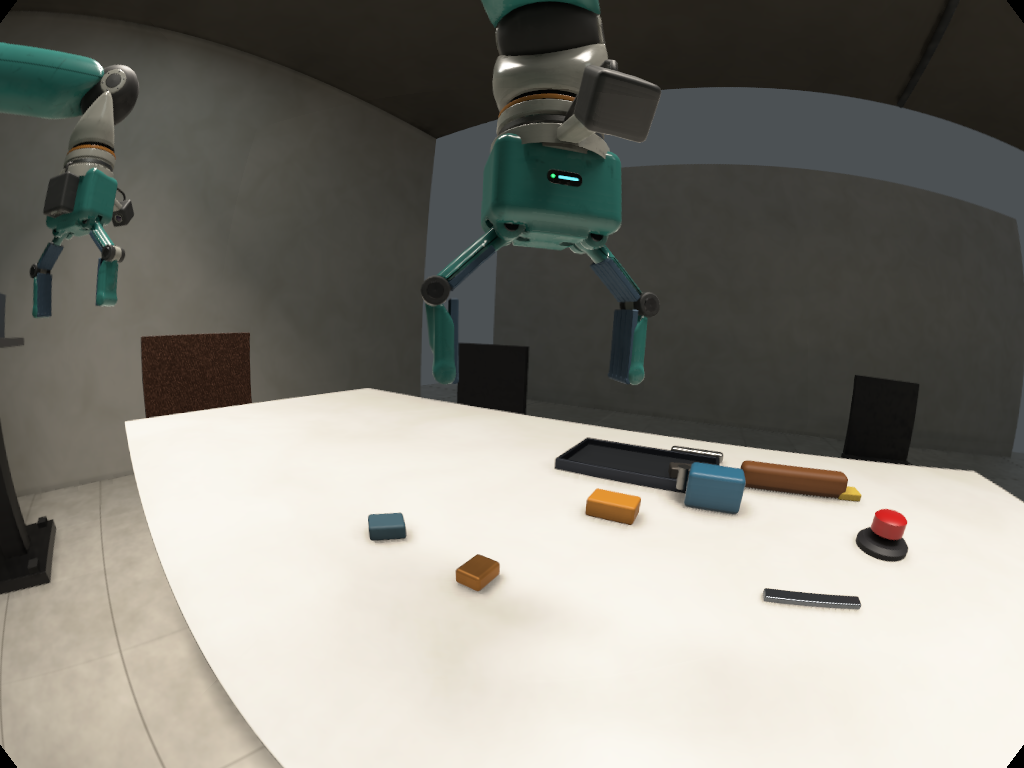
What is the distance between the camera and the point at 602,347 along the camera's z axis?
17.156ft

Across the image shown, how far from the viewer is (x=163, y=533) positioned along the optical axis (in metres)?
0.301

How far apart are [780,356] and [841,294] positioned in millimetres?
1239

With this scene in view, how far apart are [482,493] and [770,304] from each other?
493.7 cm

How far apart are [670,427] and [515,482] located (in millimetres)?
4177

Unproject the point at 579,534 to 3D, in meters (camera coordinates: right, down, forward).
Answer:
(0.085, 0.190, 0.446)

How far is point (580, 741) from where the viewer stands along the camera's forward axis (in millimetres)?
159

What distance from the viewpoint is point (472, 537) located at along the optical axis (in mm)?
431

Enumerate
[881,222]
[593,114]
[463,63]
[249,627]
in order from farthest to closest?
[881,222], [463,63], [249,627], [593,114]

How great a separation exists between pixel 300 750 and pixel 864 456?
2.568m

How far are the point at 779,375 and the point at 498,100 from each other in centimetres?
514.8

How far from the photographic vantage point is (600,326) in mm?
5214

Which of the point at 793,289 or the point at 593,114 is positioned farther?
the point at 793,289

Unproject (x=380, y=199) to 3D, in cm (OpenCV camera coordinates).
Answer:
(-141.3, -198.3, 355.8)

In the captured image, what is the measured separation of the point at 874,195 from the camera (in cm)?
291.2

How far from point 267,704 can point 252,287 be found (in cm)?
325.9

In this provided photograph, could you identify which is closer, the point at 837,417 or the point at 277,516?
the point at 277,516

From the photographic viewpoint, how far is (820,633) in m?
0.209

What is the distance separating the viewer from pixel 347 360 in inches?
138.64

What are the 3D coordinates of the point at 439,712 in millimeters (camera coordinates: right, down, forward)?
(-48, 219, 181)

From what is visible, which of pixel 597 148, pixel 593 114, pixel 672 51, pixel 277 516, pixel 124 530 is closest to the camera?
pixel 593 114

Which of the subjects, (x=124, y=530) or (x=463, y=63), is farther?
(x=463, y=63)

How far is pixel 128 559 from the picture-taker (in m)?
0.950
